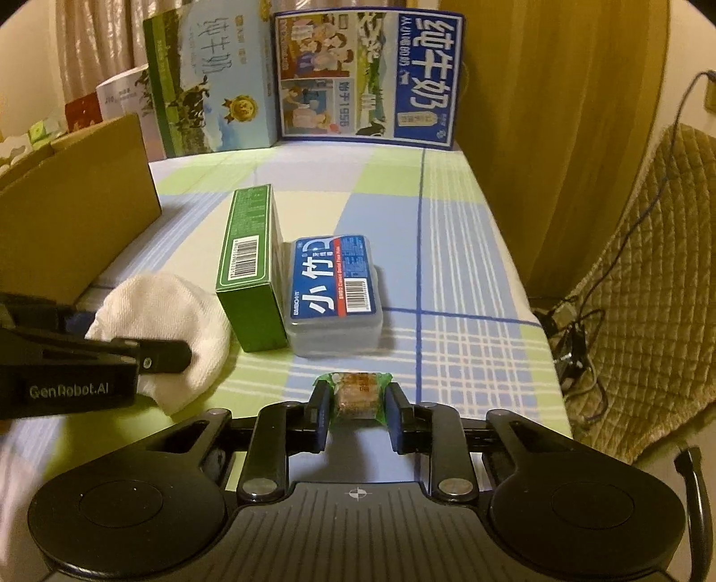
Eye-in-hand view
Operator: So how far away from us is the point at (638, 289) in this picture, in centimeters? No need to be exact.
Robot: 47 cm
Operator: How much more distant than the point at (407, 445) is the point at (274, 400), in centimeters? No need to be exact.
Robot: 8 cm
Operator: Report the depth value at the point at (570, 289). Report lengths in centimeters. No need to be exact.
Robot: 75 cm
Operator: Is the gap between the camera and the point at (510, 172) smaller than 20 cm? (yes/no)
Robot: no
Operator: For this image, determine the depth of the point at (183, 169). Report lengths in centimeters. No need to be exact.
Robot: 44 cm
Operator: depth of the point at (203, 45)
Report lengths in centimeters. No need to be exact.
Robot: 34 cm
